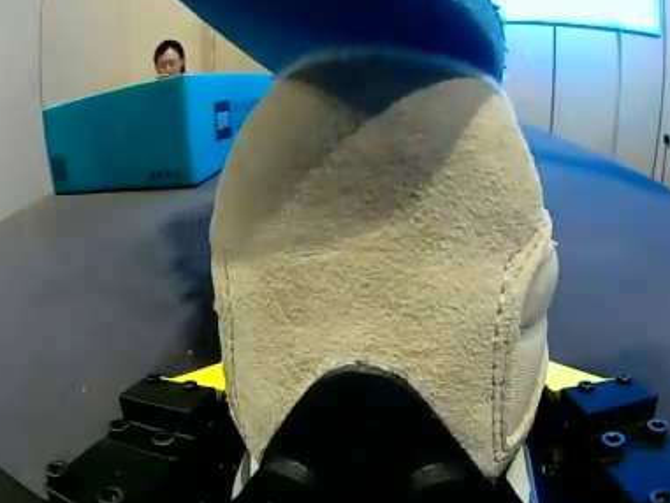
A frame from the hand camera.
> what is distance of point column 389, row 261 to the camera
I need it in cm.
roughly 7.1 centimetres
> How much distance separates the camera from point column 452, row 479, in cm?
roughly 5.4 centimetres
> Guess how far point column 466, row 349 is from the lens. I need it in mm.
roughly 69 millimetres
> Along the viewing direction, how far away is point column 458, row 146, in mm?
roughly 68 millimetres
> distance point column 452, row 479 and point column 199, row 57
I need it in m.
roughly 3.117 metres
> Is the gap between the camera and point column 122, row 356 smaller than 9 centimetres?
no
